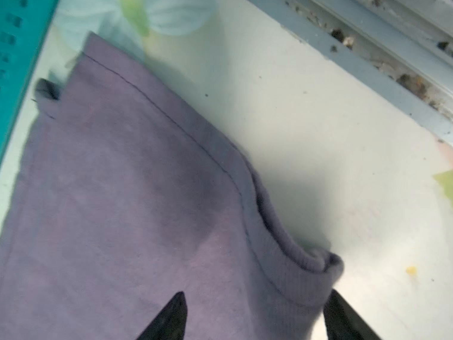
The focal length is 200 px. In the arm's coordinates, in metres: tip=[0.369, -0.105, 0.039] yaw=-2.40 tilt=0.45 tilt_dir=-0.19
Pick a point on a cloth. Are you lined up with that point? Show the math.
Cloth: pixel (141, 216)
Spot straight below the gripper: (263, 269)
Offset right in the image ≈ -0.078 m
Offset up in the image ≈ 0.026 m
Image right, in the arm's axes = (cos(yaw), sin(yaw)) = (cos(-2.40), sin(-2.40)) = (-0.737, -0.675)
Image up, in the arm's axes = (-sin(yaw), cos(yaw)) = (0.675, -0.737)
Move = offset right · image right + offset up · image up = -0.078 · (-0.737, -0.675) + 0.026 · (0.675, -0.737) = (0.075, 0.033) m
Target = tip + move = (0.369, -0.105) + (0.075, 0.033) = (0.444, -0.072) m
Length of the move = √(0.075² + 0.033²) = 0.082 m
Lined up (within 0.02 m)? 0.082 ≥ 0.02, so no
